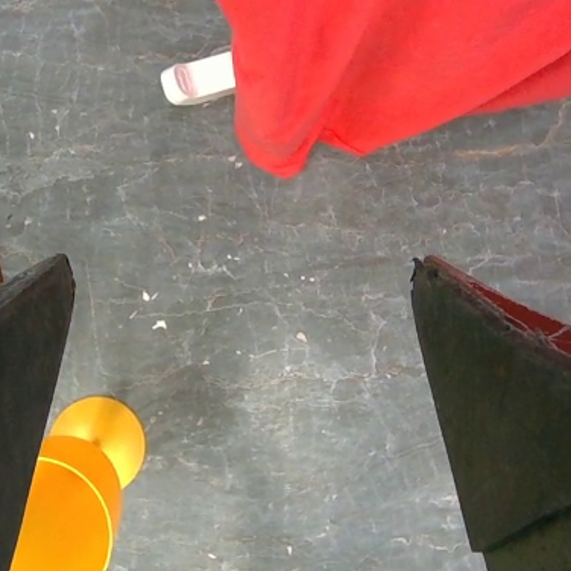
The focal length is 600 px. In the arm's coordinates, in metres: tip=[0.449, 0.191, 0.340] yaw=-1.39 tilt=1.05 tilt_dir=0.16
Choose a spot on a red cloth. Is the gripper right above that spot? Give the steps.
Red cloth: pixel (526, 6)
Spot straight below the gripper: (227, 296)
Error right in the picture ≈ 0.132 m
Error up in the picture ≈ 0.126 m
Picture right, in the arm's axes = (cos(yaw), sin(yaw)) = (cos(-1.39), sin(-1.39)) = (0.180, -0.984)
Picture up, in the arm's axes = (-sin(yaw), cos(yaw)) = (0.984, 0.180)
Move = error right * picture right + error up * picture up = 0.132 * (0.180, -0.984) + 0.126 * (0.984, 0.180) = (0.148, -0.107) m
Target = tip + move = (0.449, 0.191) + (0.148, -0.107) = (0.597, 0.084) m
Length of the move = sqrt(0.148^2 + (-0.107)^2) = 0.183 m
Lined up (within 0.02 m)? 0.183 >= 0.02, so no
